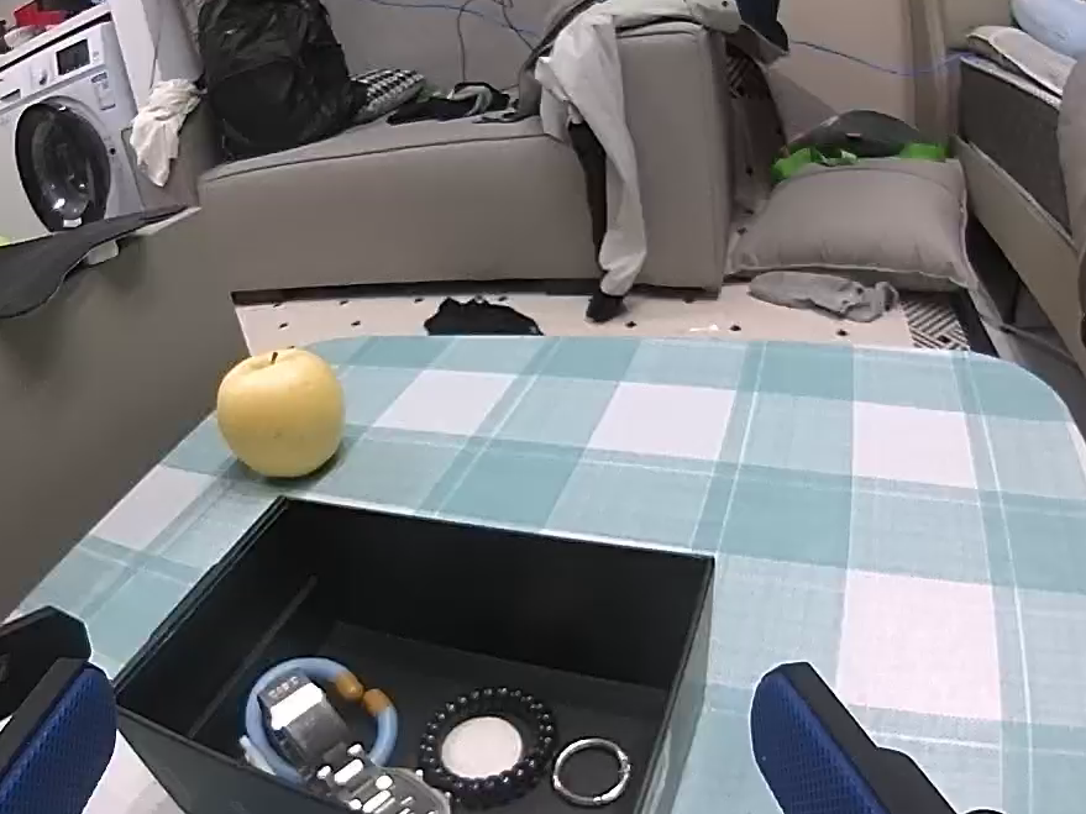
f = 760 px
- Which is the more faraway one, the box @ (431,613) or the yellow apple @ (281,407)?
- The yellow apple is further away.
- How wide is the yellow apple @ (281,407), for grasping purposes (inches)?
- 2.9 inches or so.
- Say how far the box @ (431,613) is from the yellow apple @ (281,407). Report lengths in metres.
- Close to 0.164 metres.
